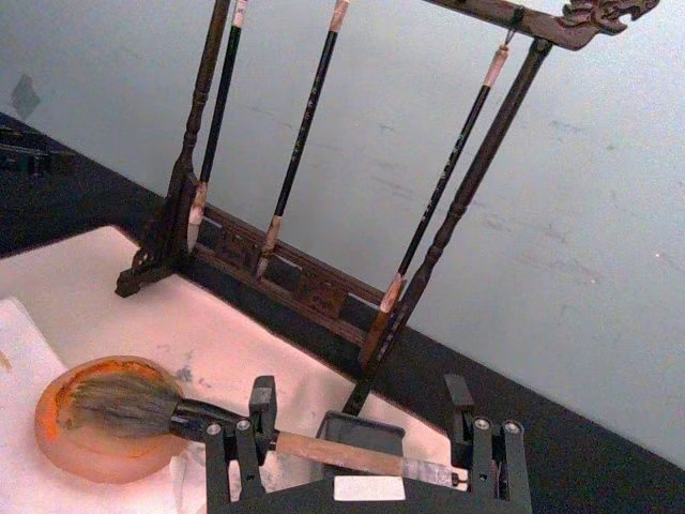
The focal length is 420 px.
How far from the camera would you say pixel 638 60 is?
386 mm

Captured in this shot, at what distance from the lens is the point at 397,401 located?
42.3cm

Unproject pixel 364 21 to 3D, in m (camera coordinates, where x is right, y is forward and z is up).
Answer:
(0.027, 0.466, 0.262)

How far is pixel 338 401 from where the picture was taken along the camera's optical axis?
393 millimetres

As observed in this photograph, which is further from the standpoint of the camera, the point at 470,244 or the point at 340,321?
the point at 470,244

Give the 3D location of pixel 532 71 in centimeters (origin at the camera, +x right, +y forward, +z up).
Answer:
(13.0, 28.3, 12.6)

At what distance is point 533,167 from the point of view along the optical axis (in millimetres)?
446

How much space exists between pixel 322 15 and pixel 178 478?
478mm

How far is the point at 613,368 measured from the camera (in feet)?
1.558

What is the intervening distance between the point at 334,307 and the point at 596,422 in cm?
36.1

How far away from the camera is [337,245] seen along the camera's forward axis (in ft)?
1.842

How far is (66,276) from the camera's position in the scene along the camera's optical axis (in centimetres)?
41.7

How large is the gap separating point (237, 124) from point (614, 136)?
441mm

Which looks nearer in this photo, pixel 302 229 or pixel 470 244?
pixel 470 244

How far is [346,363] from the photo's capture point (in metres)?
0.442

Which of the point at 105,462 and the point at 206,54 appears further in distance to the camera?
the point at 206,54

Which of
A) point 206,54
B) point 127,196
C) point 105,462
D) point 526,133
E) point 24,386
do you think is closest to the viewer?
point 105,462

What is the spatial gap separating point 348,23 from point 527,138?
0.236m

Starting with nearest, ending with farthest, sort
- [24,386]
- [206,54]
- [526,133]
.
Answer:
[24,386] < [206,54] < [526,133]

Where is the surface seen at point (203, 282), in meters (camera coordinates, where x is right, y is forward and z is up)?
(-0.157, 0.486, -0.028)

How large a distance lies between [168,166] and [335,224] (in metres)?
0.278

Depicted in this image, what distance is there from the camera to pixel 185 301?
1.462ft

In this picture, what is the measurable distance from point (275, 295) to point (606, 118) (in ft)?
1.202
